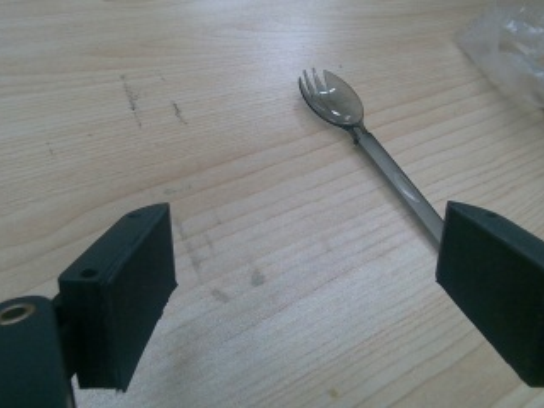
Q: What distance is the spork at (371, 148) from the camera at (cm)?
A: About 19 cm from the camera.
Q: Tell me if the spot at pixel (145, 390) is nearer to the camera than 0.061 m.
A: no
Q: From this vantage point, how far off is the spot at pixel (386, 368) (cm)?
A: I'd say 14 cm.
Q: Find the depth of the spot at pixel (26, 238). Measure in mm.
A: Roughly 148 mm.
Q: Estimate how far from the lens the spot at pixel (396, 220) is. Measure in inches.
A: 7 in from the camera.
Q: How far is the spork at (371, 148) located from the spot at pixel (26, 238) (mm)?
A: It's about 165 mm.
